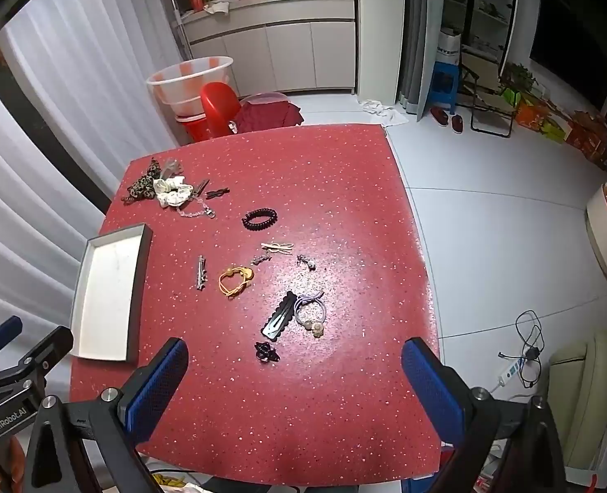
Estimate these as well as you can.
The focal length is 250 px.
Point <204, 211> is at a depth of 49.5 centimeters.
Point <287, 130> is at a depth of 60.6 centimeters.
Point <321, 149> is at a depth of 55.6 centimeters.
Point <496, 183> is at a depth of 120.9 centimeters.
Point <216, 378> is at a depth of 33.7 centimeters.
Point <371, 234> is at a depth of 43.7 centimeters.
